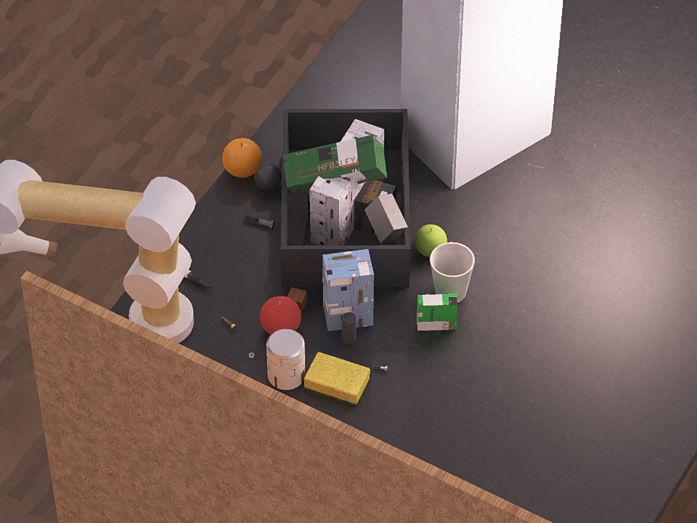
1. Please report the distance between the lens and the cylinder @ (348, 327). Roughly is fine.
17 ft
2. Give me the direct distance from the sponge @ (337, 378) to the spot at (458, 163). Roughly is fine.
2 ft
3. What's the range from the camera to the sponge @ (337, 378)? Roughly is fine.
17 ft
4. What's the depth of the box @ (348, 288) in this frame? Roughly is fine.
17 ft
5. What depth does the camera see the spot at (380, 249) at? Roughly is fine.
17 ft
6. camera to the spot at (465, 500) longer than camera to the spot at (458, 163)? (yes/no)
no
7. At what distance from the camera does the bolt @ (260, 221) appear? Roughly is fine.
18 ft
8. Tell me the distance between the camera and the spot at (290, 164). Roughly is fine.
18 ft
